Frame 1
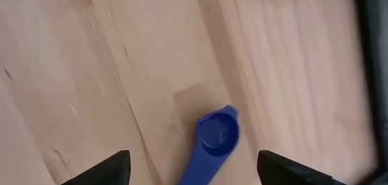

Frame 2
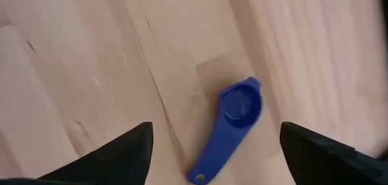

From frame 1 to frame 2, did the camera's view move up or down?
down

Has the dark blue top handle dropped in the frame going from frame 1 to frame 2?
no

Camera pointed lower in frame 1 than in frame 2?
no

